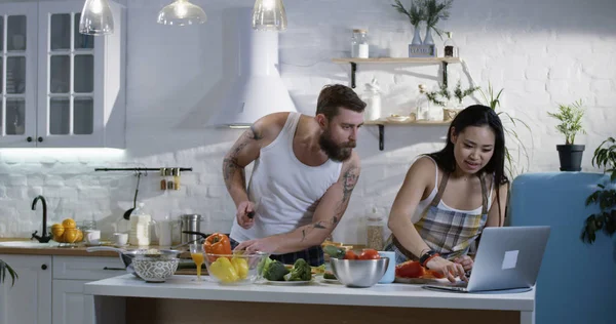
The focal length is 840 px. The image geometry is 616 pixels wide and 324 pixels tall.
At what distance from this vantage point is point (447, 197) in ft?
11.9

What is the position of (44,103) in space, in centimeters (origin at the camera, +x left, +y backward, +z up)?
(186, -590, 42)

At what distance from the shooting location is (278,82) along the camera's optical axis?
566cm

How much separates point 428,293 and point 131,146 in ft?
12.5

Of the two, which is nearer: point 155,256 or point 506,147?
point 155,256

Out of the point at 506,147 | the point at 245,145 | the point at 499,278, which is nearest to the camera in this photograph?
the point at 499,278

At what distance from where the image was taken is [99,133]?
5.84 m

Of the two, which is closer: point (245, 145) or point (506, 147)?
point (245, 145)

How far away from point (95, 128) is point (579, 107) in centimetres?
326

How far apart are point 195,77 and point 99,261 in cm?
147

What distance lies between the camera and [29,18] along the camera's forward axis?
5980mm

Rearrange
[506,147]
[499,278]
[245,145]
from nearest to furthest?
[499,278], [245,145], [506,147]

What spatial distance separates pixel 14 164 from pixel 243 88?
1.98 meters

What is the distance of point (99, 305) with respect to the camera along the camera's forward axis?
2.90 metres

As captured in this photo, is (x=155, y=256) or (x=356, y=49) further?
(x=356, y=49)

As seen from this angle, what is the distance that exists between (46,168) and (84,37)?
1.07 meters

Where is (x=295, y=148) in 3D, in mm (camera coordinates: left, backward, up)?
(60, -3943, 65)

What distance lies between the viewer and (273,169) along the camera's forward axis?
3957 mm

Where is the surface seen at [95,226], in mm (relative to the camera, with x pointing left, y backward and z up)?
(1542, -6094, -467)

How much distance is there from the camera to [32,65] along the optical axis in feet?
19.6

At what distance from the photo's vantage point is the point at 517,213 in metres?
4.84

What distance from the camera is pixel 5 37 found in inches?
238

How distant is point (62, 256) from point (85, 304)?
109 inches
